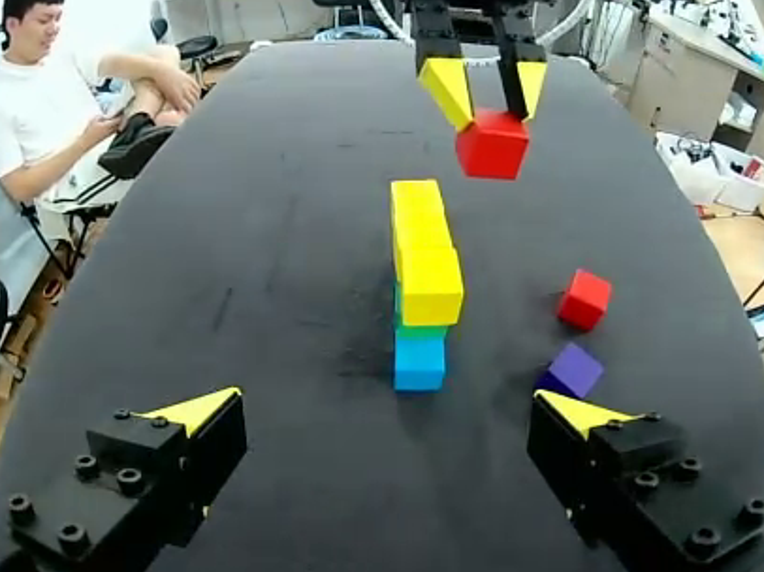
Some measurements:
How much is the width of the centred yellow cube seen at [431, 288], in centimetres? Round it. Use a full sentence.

In reality, the centred yellow cube seen at [431, 288] is 3cm wide.

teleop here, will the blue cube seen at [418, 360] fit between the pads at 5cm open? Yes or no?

yes

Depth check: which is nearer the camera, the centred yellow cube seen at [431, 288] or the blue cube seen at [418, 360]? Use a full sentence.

Comparing the centred yellow cube seen at [431, 288] and the blue cube seen at [418, 360], the smaller distance from the camera belongs to the centred yellow cube.

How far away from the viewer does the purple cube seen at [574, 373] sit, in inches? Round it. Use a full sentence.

The purple cube seen at [574, 373] has a depth from the camera of 9in.

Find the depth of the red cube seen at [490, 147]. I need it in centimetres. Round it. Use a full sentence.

The distance from the camera to the red cube seen at [490, 147] is 20cm.

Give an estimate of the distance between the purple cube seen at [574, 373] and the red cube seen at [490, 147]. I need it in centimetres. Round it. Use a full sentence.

The purple cube seen at [574, 373] and the red cube seen at [490, 147] sit about 15cm from each other.

